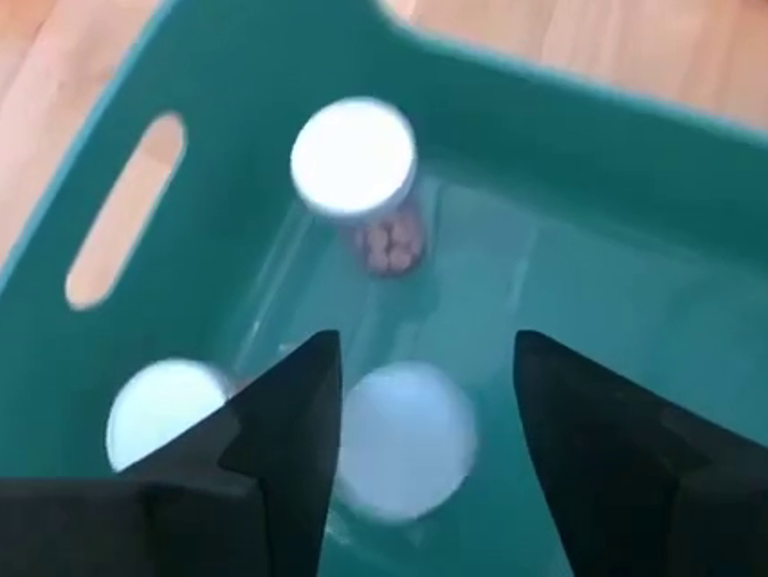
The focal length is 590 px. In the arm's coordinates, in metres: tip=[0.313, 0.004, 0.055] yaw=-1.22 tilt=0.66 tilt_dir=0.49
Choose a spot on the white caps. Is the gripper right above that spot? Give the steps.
White caps: pixel (352, 157)
Where the gripper would land: (431, 359)
Gap right in the picture ≈ -0.016 m
Gap up in the picture ≈ 0.042 m
Picture right, in the arm's axes = (cos(yaw), sin(yaw)) = (cos(-1.22), sin(-1.22)) = (0.344, -0.939)
Picture up, in the arm's axes = (-sin(yaw), cos(yaw)) = (0.939, 0.344)
Move = gap right × picture right + gap up × picture up = -0.016 × (0.344, -0.939) + 0.042 × (0.939, 0.344) = (0.034, 0.029) m
Target = tip + move = (0.313, 0.004) + (0.034, 0.029) = (0.347, 0.033) m
Length of the move = √(0.034² + 0.029²) = 0.045 m
Lined up (within 0.02 m)? 0.045 ≥ 0.02, so no
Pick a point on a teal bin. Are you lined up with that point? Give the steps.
Teal bin: pixel (608, 145)
Where the gripper would land: (431, 359)
Gap right in the picture ≈ 0.045 m
Gap up in the picture ≈ 0.056 m
Picture right, in the arm's axes = (cos(yaw), sin(yaw)) = (cos(-1.22), sin(-1.22)) = (0.344, -0.939)
Picture up, in the arm's axes = (-sin(yaw), cos(yaw)) = (0.939, 0.344)
Move = gap right × picture right + gap up × picture up = 0.045 × (0.344, -0.939) + 0.056 × (0.939, 0.344) = (0.068, -0.023) m
Target = tip + move = (0.313, 0.004) + (0.068, -0.023) = (0.381, -0.019) m
Length of the move = √(0.068² + (-0.023)²) = 0.072 m
Lined up (within 0.02 m)? 0.072 ≥ 0.02, so no
